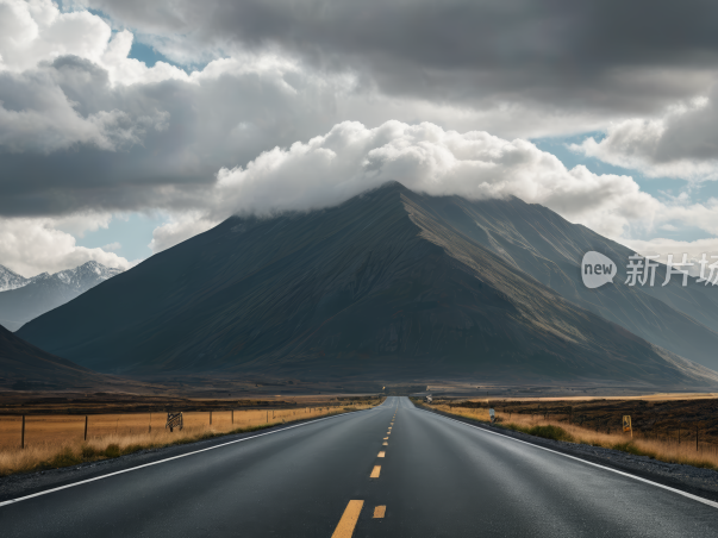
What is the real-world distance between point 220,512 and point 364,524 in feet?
7.85

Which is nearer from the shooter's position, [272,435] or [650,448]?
[650,448]

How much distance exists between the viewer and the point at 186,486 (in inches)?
512

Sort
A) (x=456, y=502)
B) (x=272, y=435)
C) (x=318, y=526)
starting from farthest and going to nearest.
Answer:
(x=272, y=435) > (x=456, y=502) > (x=318, y=526)

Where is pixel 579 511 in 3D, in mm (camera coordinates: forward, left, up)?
(10420, -3509, -3865)

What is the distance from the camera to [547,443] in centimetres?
2576

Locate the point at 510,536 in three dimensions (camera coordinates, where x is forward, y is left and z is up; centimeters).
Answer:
(869, -201, -355)

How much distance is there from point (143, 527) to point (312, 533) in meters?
2.42

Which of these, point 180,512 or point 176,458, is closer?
point 180,512

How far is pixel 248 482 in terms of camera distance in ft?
44.0

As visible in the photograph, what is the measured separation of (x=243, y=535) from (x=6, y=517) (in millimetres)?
4049

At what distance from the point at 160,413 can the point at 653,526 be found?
2852 inches

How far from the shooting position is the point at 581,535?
344 inches

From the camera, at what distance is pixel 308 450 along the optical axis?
2085 centimetres

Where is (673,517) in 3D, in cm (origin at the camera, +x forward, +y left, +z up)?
(997, -480, -380)

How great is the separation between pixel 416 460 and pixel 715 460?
9.06 meters

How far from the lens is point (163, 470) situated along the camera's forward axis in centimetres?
1576

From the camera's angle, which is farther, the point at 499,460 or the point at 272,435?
the point at 272,435

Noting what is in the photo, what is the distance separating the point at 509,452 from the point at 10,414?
6574 cm

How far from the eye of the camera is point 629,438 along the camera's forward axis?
92.2ft

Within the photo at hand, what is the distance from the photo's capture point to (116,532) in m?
8.94

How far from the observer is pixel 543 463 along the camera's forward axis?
1745 cm

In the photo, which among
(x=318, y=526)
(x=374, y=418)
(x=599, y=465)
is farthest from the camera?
(x=374, y=418)
